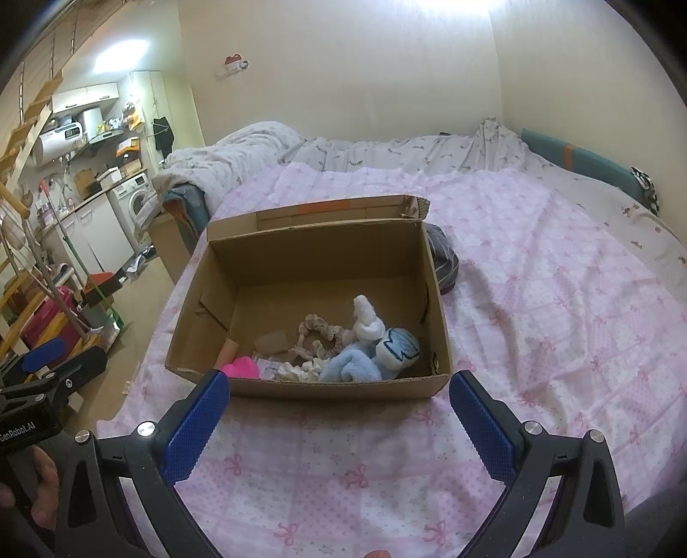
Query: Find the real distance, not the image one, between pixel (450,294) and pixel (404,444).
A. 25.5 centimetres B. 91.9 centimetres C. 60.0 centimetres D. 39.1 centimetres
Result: A. 25.5 centimetres
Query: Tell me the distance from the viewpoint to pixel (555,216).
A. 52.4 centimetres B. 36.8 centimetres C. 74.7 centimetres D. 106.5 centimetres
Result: A. 52.4 centimetres
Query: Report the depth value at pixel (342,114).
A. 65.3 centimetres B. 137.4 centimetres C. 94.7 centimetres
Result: B. 137.4 centimetres
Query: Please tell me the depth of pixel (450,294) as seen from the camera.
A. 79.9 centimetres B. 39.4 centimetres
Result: B. 39.4 centimetres
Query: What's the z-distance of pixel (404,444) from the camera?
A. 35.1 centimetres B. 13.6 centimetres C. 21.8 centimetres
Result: C. 21.8 centimetres
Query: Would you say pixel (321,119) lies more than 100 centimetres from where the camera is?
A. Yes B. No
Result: A. Yes
